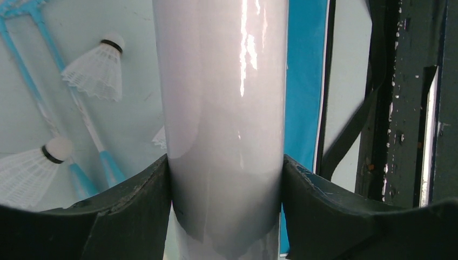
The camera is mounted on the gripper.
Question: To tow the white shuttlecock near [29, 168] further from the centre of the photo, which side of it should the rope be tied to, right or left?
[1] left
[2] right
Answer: 1

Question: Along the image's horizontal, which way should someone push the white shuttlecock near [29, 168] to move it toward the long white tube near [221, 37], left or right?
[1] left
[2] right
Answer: 2

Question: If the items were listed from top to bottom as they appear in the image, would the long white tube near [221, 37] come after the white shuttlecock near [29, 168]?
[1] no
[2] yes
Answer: 1

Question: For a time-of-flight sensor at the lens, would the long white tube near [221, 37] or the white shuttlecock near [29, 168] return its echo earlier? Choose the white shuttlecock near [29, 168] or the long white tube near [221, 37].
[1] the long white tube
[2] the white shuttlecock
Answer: 1

